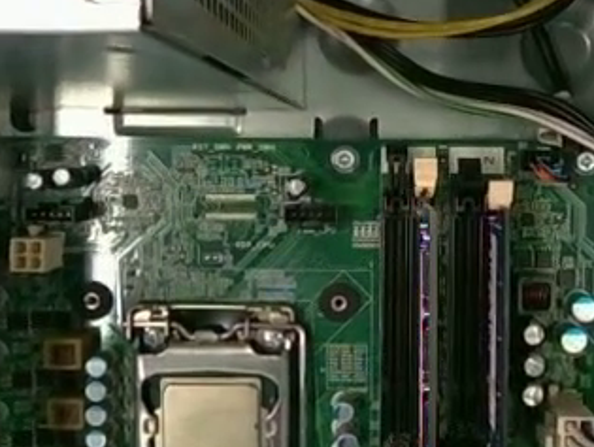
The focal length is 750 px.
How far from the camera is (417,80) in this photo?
0.695ft

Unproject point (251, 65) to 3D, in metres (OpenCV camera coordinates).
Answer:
(-0.009, -0.032, 0.149)

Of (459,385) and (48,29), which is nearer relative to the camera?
(48,29)

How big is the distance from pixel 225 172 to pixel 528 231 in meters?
0.092

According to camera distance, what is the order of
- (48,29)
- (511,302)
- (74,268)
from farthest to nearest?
(74,268), (511,302), (48,29)

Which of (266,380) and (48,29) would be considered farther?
(266,380)

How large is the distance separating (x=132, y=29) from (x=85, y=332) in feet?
0.548

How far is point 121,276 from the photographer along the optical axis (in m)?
0.234

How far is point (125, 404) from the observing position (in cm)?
23.6

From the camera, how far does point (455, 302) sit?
0.215 meters

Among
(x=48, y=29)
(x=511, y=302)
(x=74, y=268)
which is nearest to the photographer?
(x=48, y=29)

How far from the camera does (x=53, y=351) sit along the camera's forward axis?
23.3 cm

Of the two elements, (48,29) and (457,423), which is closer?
(48,29)

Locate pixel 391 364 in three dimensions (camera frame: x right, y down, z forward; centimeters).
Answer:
(2.8, 4.1, 22.1)

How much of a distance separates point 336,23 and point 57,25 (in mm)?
130

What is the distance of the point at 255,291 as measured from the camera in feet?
0.753

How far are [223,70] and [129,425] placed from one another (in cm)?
14.4

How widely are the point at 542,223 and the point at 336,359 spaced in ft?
0.242

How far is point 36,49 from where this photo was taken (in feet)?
0.332

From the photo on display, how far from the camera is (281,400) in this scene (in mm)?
227

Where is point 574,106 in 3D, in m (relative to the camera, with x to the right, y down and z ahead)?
(0.080, -0.034, 0.208)

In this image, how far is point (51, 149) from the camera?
0.769 feet

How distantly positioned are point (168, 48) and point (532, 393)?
0.158 metres
